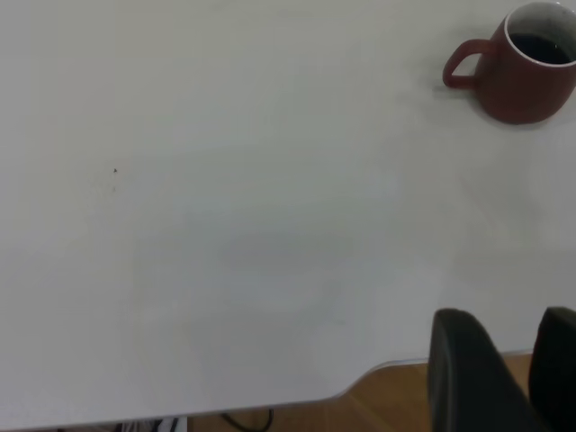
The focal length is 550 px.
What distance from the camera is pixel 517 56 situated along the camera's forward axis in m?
0.484

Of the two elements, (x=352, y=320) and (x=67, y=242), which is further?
(x=67, y=242)

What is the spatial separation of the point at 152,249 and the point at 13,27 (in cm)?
32.4

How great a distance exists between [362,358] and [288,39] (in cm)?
35.3

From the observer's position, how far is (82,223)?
51.4cm

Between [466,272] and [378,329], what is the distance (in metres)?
0.096

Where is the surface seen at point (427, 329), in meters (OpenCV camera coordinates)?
(0.112, 0.091, 0.467)

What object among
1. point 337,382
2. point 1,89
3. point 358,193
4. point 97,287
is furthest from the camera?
point 1,89

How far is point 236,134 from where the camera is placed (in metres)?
0.555

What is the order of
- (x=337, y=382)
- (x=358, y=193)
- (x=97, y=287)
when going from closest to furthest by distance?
(x=337, y=382) → (x=97, y=287) → (x=358, y=193)

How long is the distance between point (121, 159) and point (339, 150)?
0.214m

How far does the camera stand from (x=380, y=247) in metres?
0.501

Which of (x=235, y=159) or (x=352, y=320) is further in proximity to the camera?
(x=235, y=159)

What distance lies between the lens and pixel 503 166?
53.5 cm

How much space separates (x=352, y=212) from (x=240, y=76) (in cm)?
19.7

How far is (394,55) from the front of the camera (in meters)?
0.595

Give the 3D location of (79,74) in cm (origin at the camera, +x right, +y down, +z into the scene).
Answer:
(-22.7, -15.7, 58.8)

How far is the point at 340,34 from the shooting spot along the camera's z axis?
608 mm

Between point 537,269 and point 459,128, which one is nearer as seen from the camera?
point 537,269

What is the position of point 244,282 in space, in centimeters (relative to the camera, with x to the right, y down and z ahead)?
(-4.4, 5.3, 48.8)

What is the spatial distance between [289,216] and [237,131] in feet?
0.357

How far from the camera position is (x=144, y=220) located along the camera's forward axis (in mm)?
515

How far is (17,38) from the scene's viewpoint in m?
0.611
